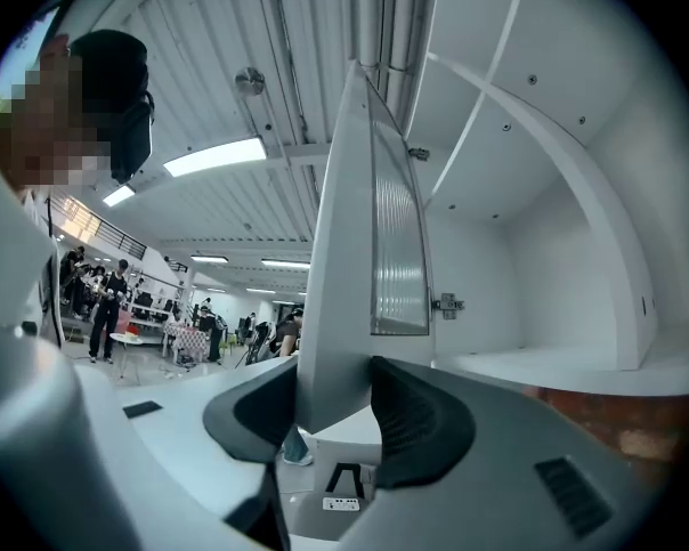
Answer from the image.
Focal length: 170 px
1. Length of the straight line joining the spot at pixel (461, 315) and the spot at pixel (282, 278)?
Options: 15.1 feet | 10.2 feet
15.1 feet
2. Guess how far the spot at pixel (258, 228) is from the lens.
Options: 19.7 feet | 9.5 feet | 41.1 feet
9.5 feet
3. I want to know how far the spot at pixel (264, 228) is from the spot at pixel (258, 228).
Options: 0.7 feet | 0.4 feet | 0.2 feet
0.4 feet
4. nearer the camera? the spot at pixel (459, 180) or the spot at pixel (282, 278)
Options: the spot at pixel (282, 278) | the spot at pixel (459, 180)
the spot at pixel (459, 180)
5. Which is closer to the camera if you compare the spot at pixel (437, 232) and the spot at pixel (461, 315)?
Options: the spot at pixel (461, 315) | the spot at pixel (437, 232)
the spot at pixel (461, 315)
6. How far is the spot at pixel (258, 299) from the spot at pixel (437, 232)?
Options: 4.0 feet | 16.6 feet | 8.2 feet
16.6 feet
